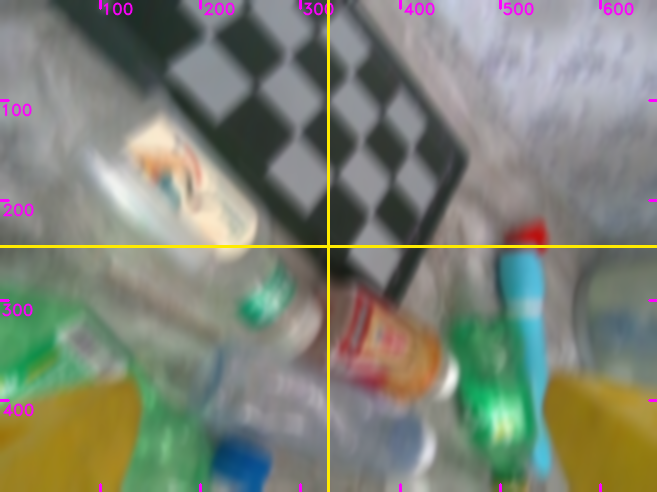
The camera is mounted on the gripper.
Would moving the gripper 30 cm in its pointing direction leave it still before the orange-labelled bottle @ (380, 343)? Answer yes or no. No.
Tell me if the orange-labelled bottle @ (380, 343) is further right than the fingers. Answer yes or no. Yes.
